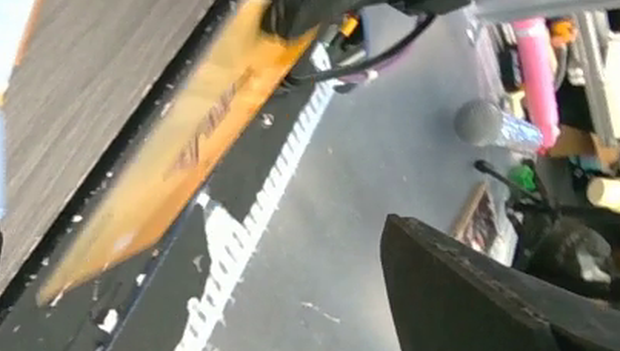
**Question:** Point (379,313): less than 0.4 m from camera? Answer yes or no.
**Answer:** No.

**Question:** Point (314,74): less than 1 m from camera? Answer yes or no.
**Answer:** Yes.

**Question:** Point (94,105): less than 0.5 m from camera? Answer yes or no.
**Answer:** Yes.

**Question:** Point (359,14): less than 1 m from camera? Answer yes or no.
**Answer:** Yes.

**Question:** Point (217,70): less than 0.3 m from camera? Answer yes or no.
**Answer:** Yes.

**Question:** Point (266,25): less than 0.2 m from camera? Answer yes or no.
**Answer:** Yes.

